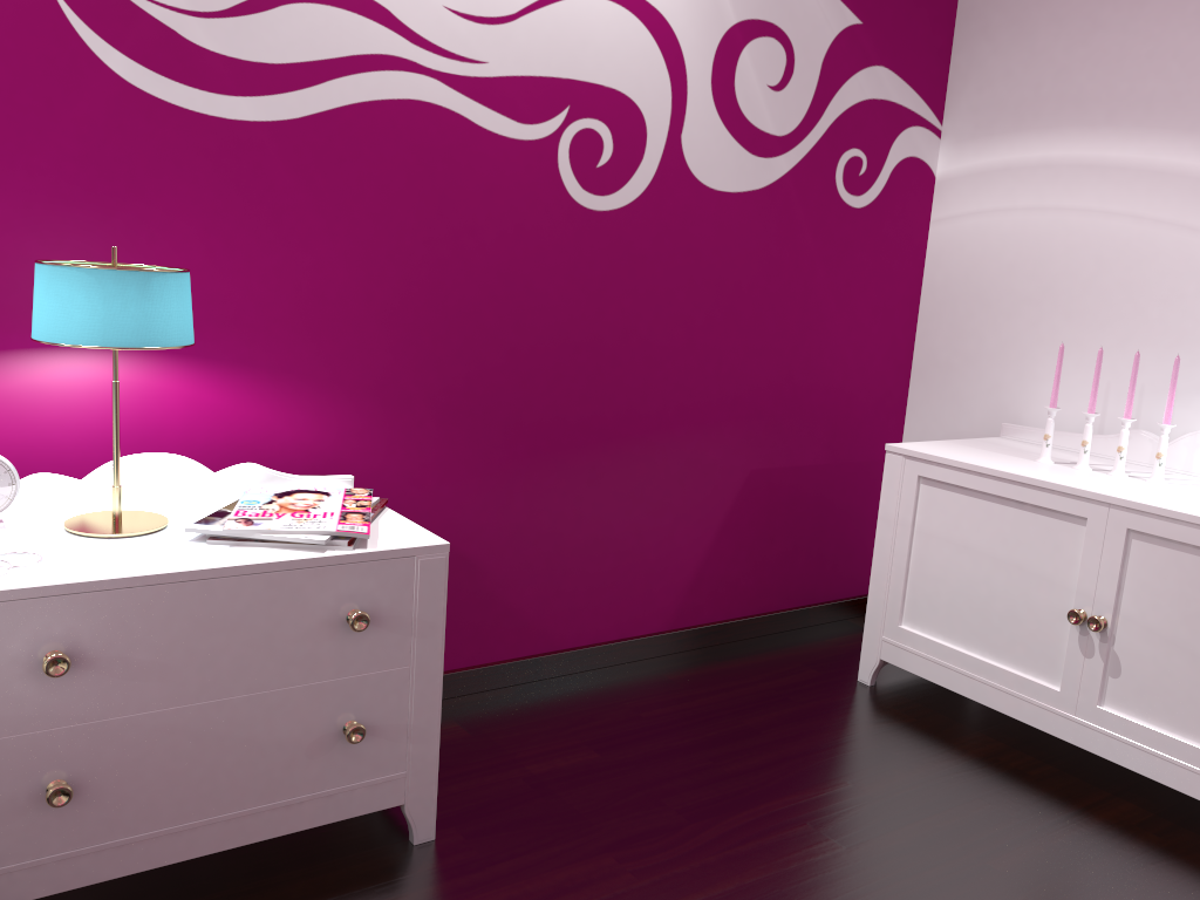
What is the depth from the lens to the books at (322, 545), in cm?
175.2
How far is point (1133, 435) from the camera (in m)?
2.31
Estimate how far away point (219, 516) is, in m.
1.74
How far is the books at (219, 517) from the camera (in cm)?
176.1
